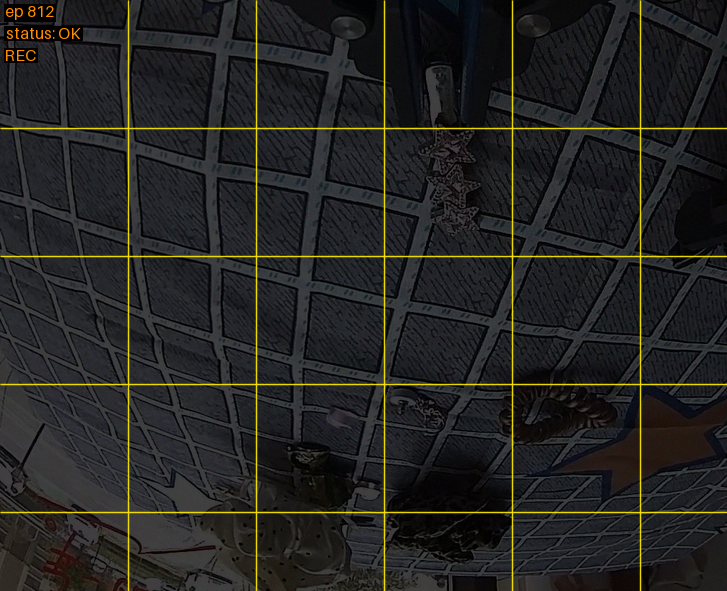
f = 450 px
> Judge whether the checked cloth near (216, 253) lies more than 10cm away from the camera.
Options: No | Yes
Yes
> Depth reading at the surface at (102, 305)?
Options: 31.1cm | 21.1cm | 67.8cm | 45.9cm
21.1cm
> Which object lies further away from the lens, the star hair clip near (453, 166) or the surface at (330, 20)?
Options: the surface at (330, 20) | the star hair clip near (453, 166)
the star hair clip near (453, 166)
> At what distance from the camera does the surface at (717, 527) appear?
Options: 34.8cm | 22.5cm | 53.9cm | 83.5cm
34.8cm
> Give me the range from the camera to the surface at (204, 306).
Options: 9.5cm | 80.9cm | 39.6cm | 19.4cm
19.4cm
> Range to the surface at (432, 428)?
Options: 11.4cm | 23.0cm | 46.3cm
23.0cm
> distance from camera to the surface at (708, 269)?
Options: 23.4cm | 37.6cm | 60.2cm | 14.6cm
14.6cm
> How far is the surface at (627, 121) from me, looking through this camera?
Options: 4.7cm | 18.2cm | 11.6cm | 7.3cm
11.6cm
